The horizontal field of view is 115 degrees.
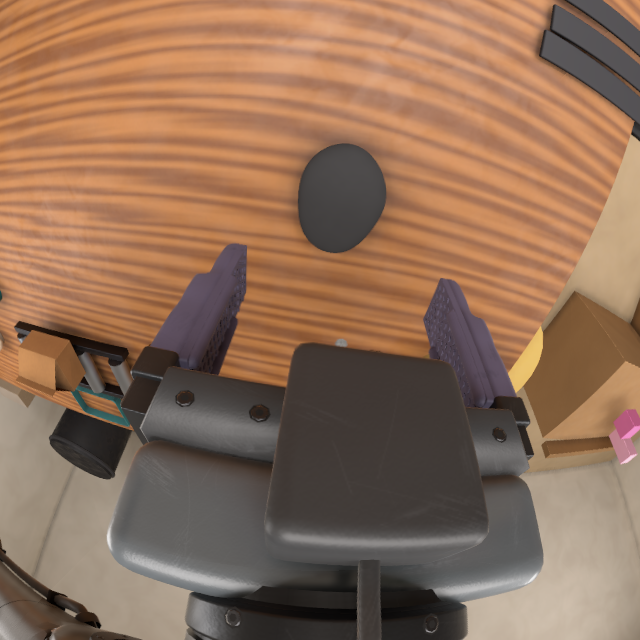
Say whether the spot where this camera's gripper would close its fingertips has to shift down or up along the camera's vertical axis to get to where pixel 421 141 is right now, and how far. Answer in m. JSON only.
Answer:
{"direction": "up", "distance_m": 0.162}

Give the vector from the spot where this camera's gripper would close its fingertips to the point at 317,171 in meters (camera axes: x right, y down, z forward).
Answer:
(-0.013, -0.122, 0.123)

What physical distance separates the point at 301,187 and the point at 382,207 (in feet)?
0.273

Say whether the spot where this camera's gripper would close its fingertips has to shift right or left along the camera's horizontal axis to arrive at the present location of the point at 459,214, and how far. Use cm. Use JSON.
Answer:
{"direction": "right", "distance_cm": 14.6}

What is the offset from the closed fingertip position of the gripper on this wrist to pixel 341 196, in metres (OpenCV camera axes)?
(0.010, -0.100, 0.132)

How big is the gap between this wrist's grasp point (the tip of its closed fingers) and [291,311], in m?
0.278

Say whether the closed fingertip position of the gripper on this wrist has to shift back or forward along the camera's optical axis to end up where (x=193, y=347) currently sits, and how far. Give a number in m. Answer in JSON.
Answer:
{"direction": "back", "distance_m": 0.064}

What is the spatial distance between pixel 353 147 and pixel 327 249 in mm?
119

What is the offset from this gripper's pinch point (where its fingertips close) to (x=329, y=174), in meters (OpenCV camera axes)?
(-0.002, -0.118, 0.120)

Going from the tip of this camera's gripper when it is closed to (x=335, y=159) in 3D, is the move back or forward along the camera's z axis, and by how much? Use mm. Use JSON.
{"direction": "forward", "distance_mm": 111}

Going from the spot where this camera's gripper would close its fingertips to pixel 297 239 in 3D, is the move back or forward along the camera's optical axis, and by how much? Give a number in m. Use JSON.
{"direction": "forward", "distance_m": 0.204}

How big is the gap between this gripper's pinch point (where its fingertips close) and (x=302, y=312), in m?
0.275

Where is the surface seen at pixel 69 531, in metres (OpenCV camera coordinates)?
(-2.012, 1.699, 1.593)

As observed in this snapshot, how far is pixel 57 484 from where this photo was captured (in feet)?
5.782

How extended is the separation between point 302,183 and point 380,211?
0.271ft

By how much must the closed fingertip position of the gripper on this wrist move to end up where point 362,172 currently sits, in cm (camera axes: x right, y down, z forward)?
(2.8, -11.8, 11.5)

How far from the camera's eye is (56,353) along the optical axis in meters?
0.434

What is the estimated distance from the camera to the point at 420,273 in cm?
37.7

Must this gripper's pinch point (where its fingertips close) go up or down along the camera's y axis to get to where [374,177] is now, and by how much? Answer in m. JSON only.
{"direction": "up", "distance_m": 0.115}

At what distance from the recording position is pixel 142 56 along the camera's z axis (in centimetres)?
21.9
